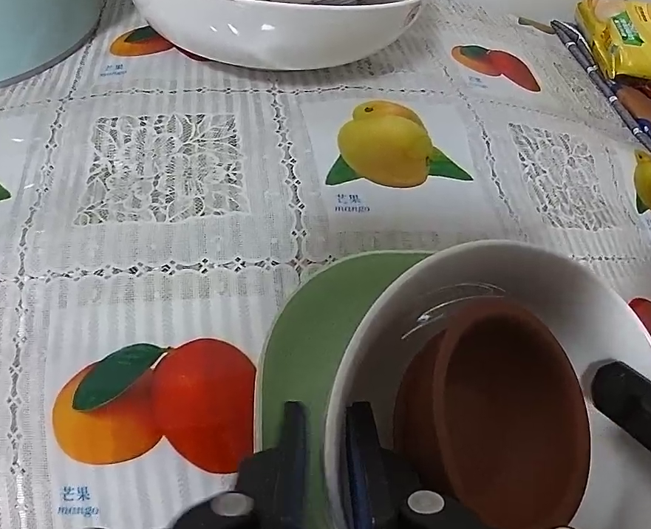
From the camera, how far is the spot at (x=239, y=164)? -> 0.216 meters
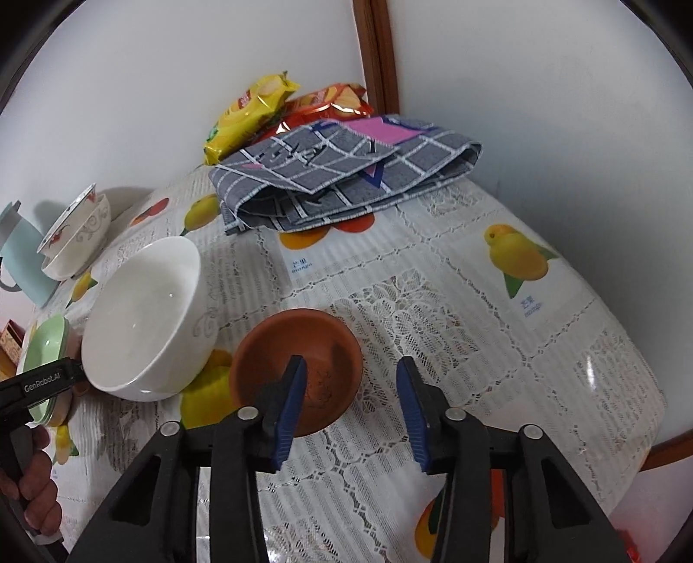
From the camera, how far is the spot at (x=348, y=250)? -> 0.208 meters
